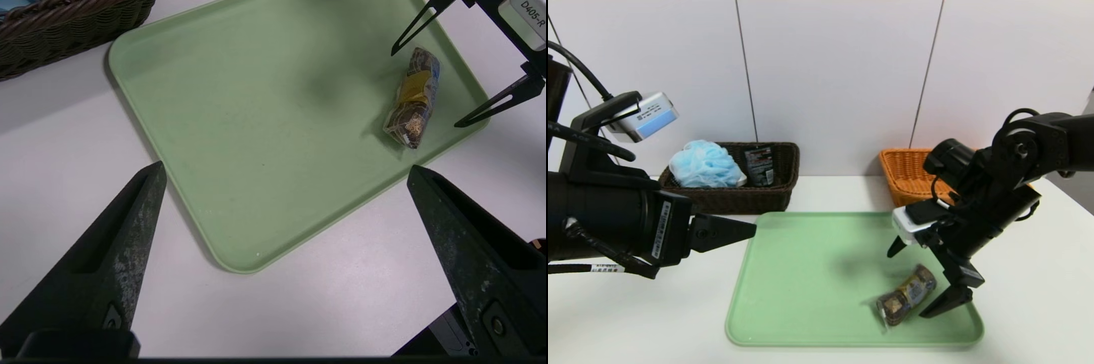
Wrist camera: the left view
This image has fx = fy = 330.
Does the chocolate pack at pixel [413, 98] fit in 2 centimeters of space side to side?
No.
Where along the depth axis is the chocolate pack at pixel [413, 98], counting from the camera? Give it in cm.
Around 34.6 centimeters.
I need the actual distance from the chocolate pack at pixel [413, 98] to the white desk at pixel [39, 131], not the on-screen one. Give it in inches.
Around 14.8 inches.
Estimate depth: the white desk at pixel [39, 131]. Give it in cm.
Around 30.2 centimeters.
